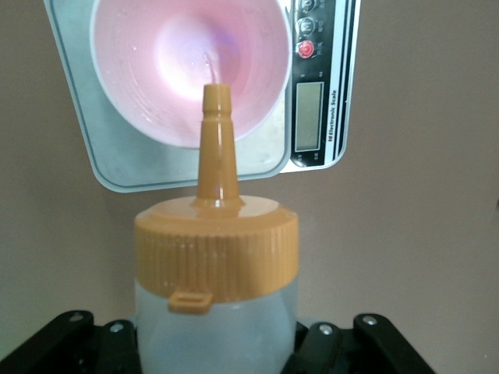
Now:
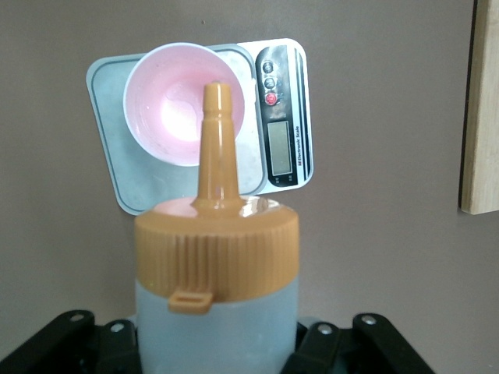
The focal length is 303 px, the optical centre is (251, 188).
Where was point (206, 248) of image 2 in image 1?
moved
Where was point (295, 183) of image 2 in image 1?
[321, 163]
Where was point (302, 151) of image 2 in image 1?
[336, 123]
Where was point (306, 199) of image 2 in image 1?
[330, 182]
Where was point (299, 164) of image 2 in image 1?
[330, 139]
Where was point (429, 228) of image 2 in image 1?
[460, 222]
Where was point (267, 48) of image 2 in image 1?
out of view
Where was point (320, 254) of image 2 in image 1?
[334, 243]
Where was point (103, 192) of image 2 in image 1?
[76, 155]
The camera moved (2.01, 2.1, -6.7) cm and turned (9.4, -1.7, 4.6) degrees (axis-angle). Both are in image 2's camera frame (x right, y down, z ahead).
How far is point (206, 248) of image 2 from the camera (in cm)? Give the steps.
Match in image 1: it moved, so can't triangulate
Estimated depth ≈ 7.5 cm
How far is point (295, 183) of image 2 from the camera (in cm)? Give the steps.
Match in image 1: (321, 163)
Lens distortion: small
Without the rotation = (321, 163) rotated by (-9.4, 1.7, -4.6) degrees = (330, 207)
Shift in x = 330 − 295 = 35 px
Pixels from centre = 330 − 251 = 79 px
Depth = (focal length × move right − pixels from centre × move ahead) / shift = (303 × 2.01 − 79 × (-6.7)) / 35 = (609.03 − (-529.3)) / 35 = 1138.33 / 35 = 32.5 cm
